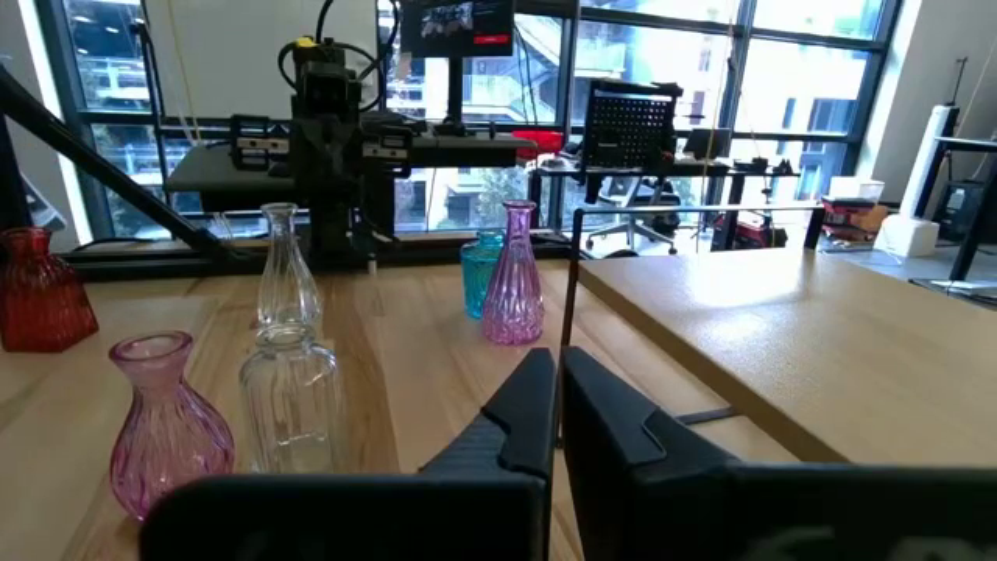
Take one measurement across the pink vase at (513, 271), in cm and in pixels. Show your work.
Physical size: about 14.7 cm
Endpoints: (513, 201), (513, 343)
Size in pixels = 343 - 201 = 142 px
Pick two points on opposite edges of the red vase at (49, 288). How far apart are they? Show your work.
Physical size: about 11.5 cm
Endpoints: (49, 232), (49, 351)
Size in pixels = 351 - 232 = 119 px
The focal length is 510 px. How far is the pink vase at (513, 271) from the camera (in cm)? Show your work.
Depth = focal length * physical size / size in pixels = 510 * 14.7 / 142 = 52.8 cm
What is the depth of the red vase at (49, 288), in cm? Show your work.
Depth = focal length * physical size / size in pixels = 510 * 11.5 / 119 = 49.3 cm
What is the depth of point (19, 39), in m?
2.528
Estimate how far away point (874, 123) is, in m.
4.383
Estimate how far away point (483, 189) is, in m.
3.413
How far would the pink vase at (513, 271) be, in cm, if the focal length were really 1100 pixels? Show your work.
Depth = focal length * physical size / size in pixels = 1100 * 14.7 / 142 = 113.9 cm
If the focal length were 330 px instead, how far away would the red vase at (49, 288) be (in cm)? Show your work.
Depth = focal length * physical size / size in pixels = 330 * 11.5 / 119 = 31.9 cm
